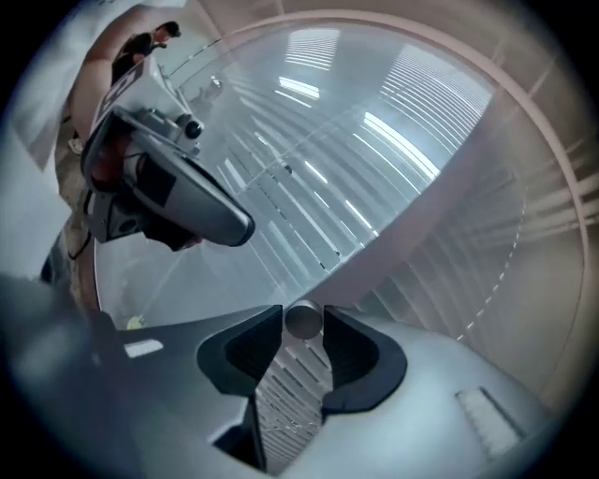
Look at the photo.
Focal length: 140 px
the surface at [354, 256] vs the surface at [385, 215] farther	The surface at [385, 215].
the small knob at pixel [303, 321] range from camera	9.9 centimetres.
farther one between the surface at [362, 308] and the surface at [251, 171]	The surface at [251, 171].
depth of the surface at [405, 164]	15.6 centimetres.
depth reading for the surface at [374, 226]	15.2 centimetres.
